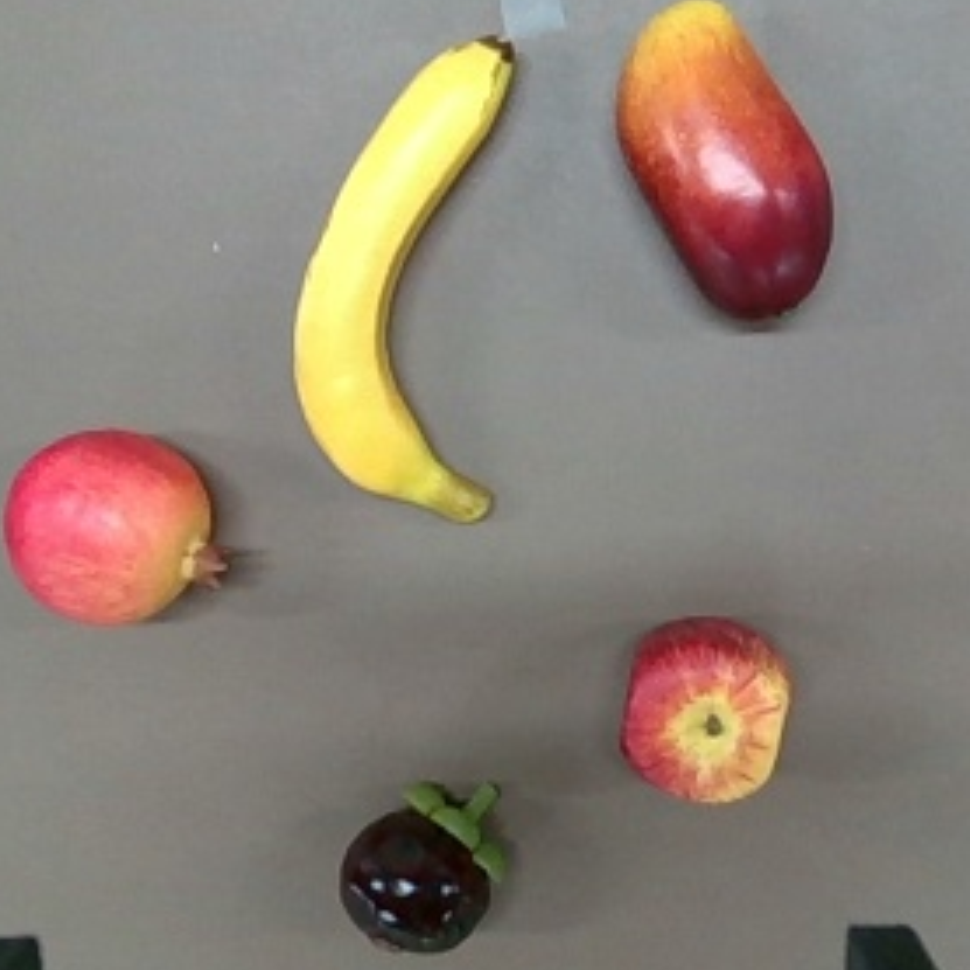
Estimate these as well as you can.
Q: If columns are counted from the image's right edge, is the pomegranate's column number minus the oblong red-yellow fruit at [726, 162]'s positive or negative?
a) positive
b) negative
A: a)
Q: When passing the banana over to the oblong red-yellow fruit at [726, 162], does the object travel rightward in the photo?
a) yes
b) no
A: a)
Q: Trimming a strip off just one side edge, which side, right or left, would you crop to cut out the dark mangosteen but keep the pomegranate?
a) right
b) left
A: a)
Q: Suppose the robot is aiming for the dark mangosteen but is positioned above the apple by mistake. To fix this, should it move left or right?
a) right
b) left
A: b)
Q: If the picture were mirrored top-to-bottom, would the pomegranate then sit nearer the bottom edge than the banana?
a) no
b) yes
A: a)
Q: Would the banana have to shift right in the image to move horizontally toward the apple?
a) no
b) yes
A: b)
